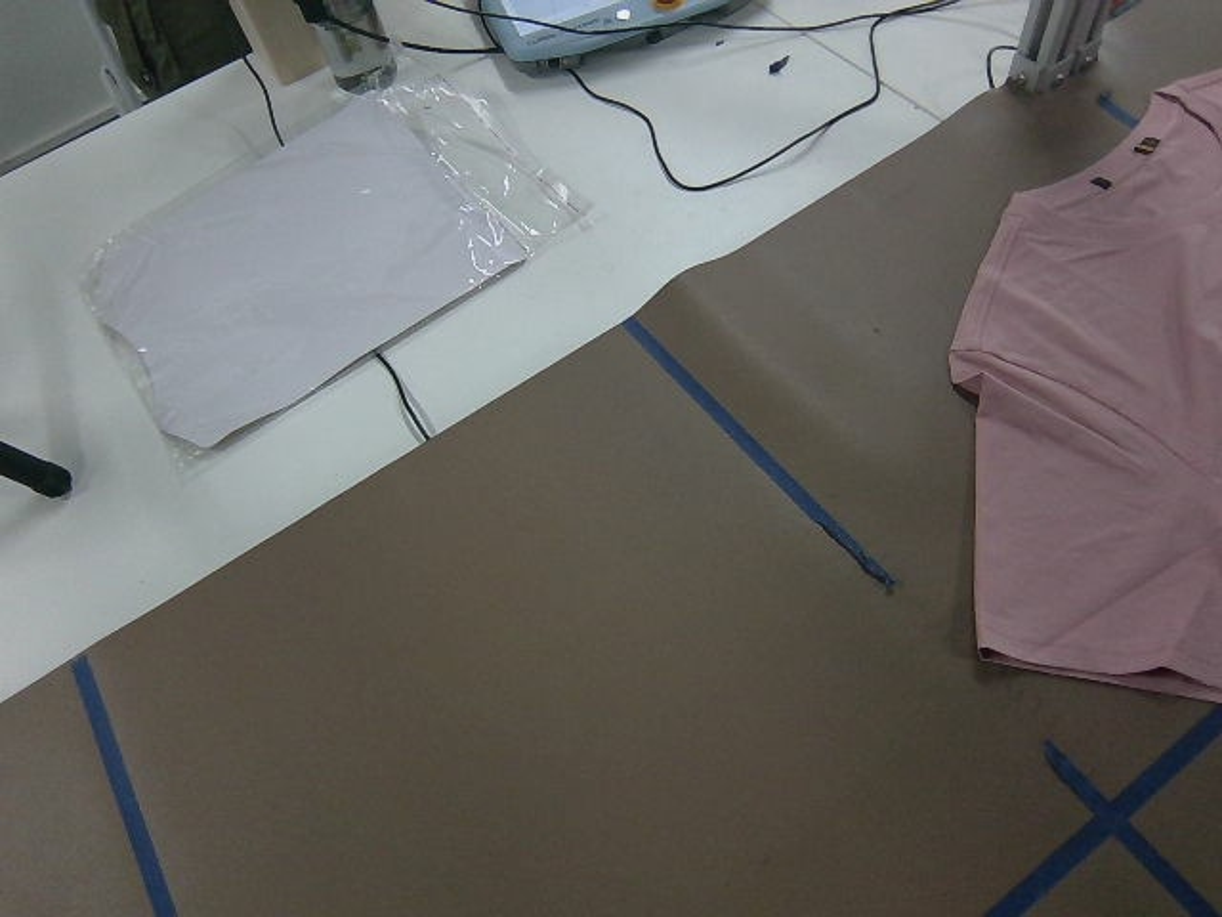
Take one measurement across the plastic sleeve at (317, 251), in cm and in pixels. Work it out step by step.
Physical size: about 41.2 cm
Edge pixels: (126, 364), (506, 140)
Size in the image = sqrt((506 - 126)^2 + (364 - 140)^2) = 441 px
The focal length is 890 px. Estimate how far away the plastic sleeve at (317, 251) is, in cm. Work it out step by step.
Distance from the camera = focal length * physical size / size in the image = 890 * 41.2 / 441 = 83.1 cm
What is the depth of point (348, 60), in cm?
94.1
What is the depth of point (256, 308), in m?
0.79
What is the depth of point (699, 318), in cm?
60.4
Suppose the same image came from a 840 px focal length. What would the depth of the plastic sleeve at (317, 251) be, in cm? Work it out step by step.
Distance from the camera = focal length * physical size / size in the image = 840 * 41.2 / 441 = 78.5 cm
